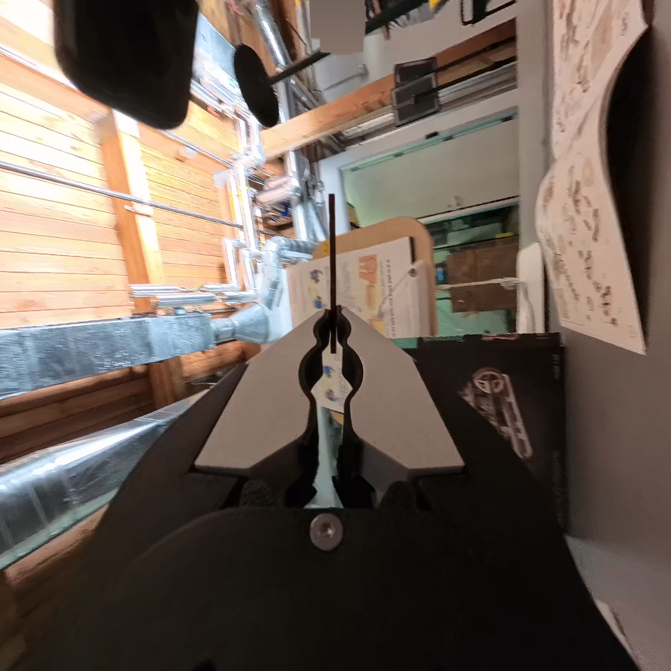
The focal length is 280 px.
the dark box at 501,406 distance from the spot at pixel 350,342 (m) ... 0.25
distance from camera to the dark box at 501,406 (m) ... 0.28
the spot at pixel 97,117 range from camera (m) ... 2.23
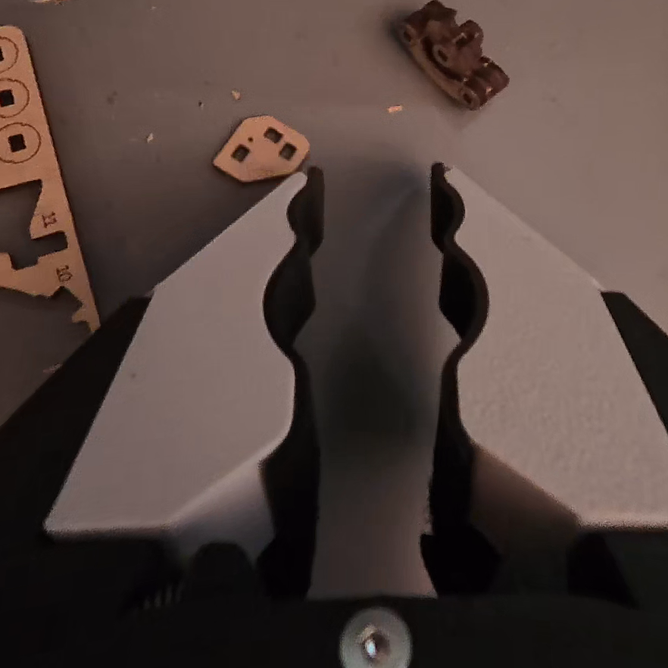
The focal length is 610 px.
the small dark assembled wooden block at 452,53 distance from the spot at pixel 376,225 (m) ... 0.05
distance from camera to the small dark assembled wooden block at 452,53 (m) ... 0.14
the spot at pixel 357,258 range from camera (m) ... 0.15
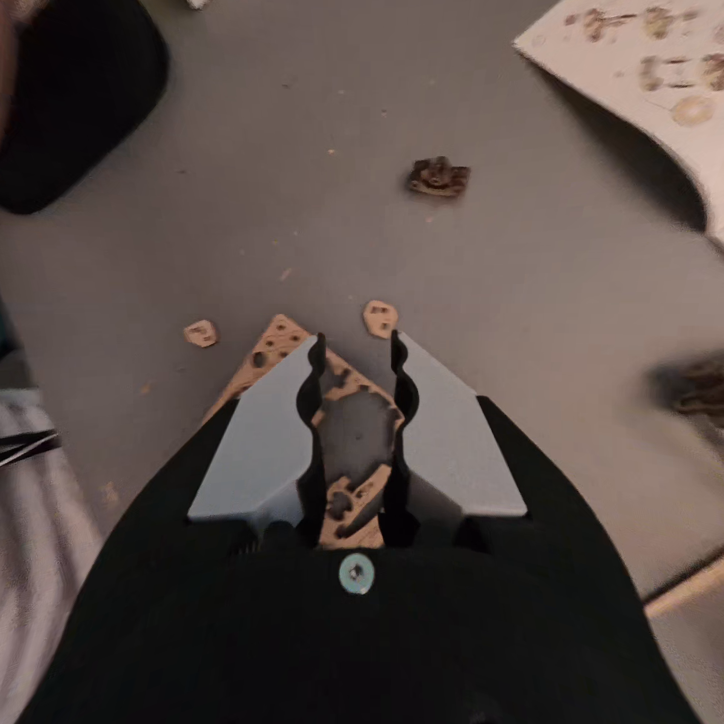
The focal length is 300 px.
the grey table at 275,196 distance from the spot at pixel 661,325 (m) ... 0.23
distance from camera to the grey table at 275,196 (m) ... 0.20
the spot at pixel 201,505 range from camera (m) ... 0.06
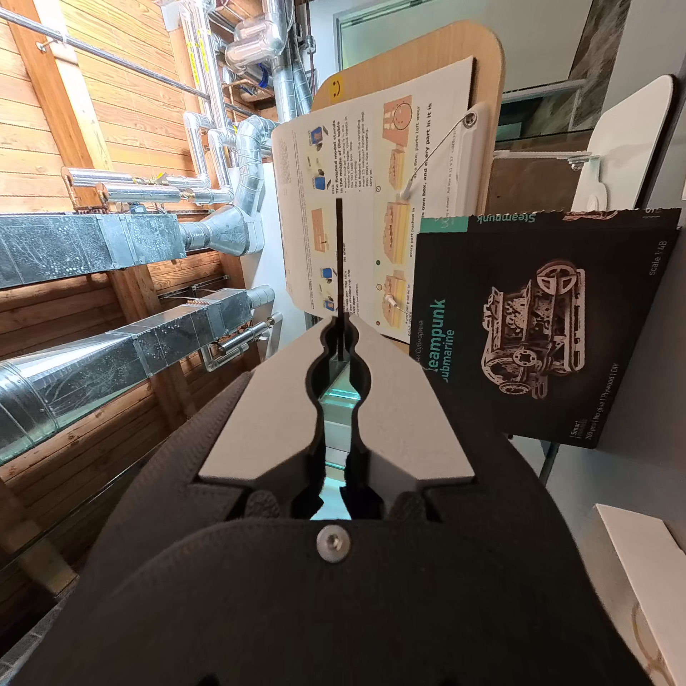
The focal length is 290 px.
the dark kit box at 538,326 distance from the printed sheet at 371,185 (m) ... 0.24
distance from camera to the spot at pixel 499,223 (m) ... 0.22
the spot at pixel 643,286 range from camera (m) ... 0.21
